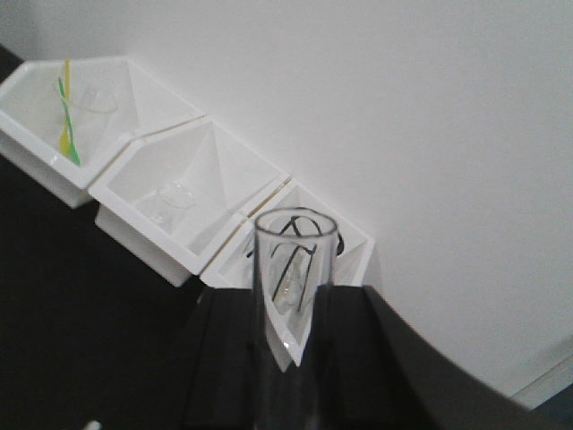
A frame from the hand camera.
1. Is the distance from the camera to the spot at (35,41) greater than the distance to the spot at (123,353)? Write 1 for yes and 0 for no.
1
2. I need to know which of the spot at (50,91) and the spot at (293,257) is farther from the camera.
The spot at (50,91).
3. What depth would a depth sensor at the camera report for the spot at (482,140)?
56.7cm.
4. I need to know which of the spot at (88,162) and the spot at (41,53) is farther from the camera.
The more distant is the spot at (41,53).
